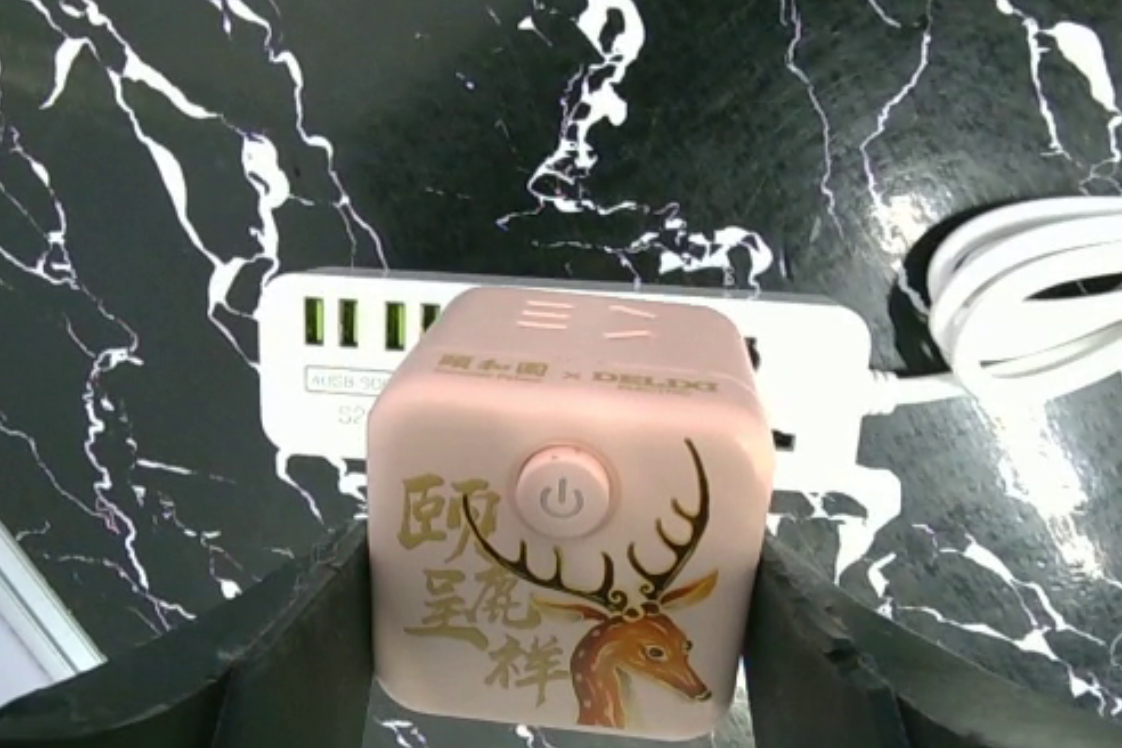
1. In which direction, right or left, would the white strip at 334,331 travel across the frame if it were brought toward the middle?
Right.
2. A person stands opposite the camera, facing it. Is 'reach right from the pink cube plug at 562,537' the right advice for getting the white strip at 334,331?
Yes.
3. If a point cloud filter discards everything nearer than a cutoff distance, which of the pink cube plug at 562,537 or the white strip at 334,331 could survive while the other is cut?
The white strip.
